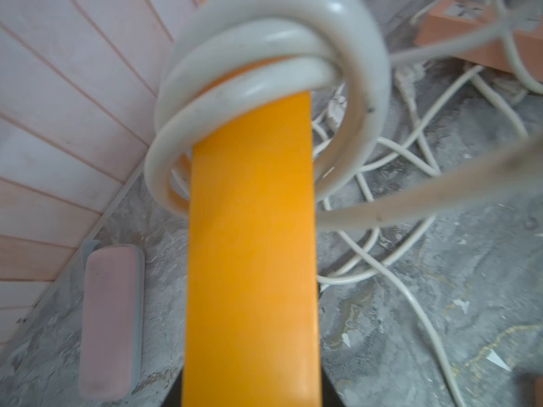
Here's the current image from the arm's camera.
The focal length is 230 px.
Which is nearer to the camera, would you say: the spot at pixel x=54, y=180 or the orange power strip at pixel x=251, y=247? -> The orange power strip at pixel x=251, y=247
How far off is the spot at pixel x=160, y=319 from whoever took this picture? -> 0.285 m
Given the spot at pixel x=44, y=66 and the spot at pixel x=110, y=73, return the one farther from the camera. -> The spot at pixel x=110, y=73
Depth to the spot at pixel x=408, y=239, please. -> 0.266 m
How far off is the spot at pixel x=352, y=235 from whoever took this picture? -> 0.277 m
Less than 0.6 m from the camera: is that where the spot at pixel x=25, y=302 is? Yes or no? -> Yes
